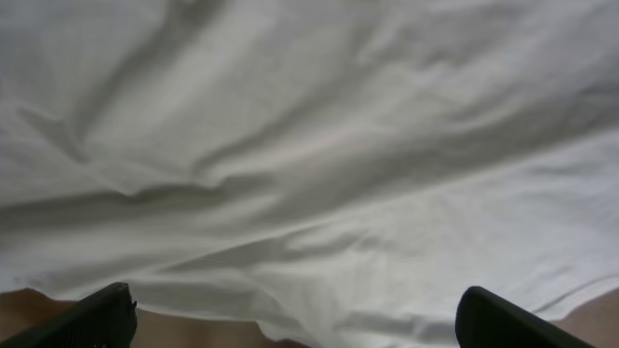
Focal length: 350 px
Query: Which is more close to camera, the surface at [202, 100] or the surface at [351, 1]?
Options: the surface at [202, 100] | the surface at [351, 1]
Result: the surface at [351, 1]
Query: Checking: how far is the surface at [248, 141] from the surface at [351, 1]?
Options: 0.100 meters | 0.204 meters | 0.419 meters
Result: 0.100 meters
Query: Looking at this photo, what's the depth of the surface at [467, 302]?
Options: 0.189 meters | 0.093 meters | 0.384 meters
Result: 0.093 meters
